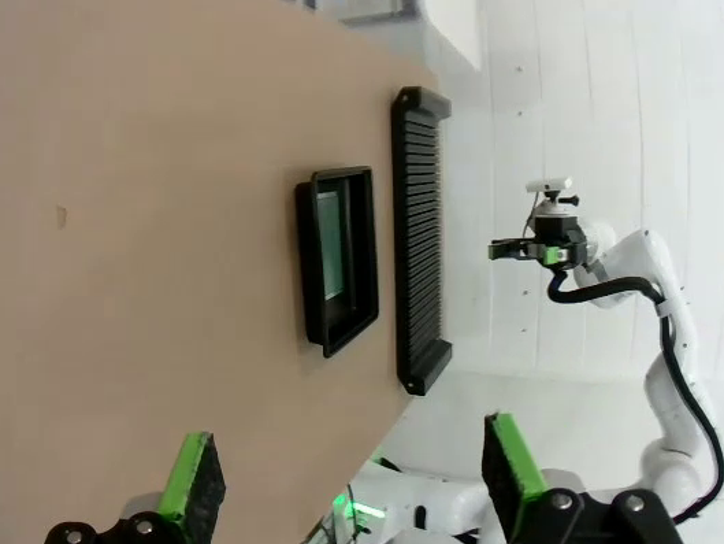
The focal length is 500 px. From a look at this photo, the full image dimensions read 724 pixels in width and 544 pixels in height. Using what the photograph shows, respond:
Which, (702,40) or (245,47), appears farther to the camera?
(702,40)

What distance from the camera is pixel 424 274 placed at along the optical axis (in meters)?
0.807

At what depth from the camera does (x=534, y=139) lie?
173.8cm

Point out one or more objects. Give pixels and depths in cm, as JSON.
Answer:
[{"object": "rack", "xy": [424, 239], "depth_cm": 79.7}]

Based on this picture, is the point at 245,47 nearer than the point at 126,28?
No

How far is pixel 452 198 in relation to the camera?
1.911m

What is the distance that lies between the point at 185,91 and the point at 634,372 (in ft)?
6.398

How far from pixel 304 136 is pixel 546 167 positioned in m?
1.486

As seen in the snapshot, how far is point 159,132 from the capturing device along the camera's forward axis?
1.020ft

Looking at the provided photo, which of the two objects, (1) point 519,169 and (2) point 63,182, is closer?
(2) point 63,182

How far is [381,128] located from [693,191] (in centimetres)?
148.4

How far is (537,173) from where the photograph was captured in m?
1.763

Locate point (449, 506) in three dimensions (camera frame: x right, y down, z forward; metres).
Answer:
(0.169, 0.453, 0.877)

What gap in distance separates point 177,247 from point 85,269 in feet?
0.266

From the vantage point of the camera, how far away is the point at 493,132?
1.793 m

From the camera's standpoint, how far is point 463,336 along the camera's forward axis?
200.1 centimetres

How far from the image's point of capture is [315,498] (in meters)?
0.542

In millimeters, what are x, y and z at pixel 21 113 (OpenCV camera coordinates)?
(-183, -86, 212)
